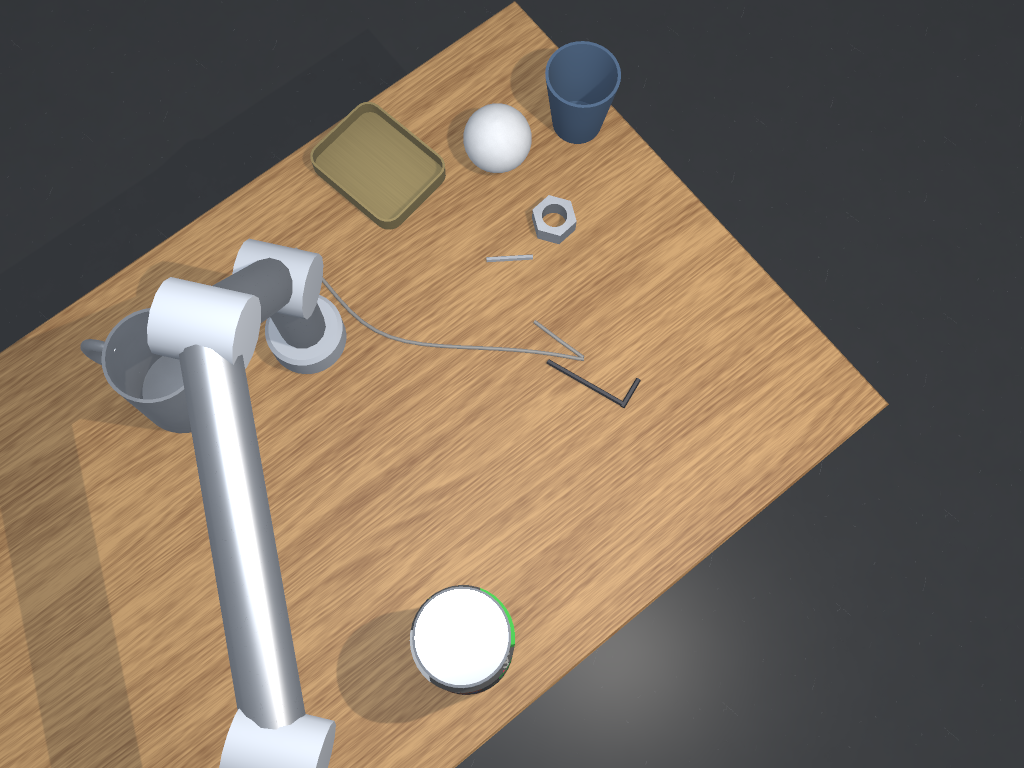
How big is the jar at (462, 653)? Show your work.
True size ≈ 8.2 cm
Opposite edges: (462, 585), (462, 694)
Size in the image = 694 - 585 = 109 px
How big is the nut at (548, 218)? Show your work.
True size ≈ 4.3 cm
Opposite edges: (532, 214), (575, 225)
Size in the image = √((575 - 532)² + (225 - 214)²) = 44 px
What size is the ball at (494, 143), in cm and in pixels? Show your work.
True size ≈ 6.5 cm
Opposite edges: (482, 169), (512, 107)
Size in the image = √((512 - 482)² + (169 - 107)²) = 69 px
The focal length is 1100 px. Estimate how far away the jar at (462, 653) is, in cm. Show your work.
Distance = focal length · true size / size in the image = 1100 · 8.2 / 109 = 82.8 cm
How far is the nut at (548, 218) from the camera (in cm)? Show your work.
Distance = focal length · true size / size in the image = 1100 · 4.3 / 44 = 107.5 cm
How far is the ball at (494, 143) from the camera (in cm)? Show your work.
Distance = focal length · true size / size in the image = 1100 · 6.5 / 69 = 103.6 cm
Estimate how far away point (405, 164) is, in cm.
110.0
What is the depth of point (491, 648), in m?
0.83
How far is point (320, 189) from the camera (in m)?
1.09
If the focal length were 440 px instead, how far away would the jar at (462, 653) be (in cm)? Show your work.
Distance = focal length · true size / size in the image = 440 · 8.2 / 109 = 33.1 cm
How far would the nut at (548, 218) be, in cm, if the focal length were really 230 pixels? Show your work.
Distance = focal length · true size / size in the image = 230 · 4.3 / 44 = 22.5 cm
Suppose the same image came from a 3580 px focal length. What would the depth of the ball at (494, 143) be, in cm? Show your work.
Distance = focal length · true size / size in the image = 3580 · 6.5 / 69 = 337.2 cm
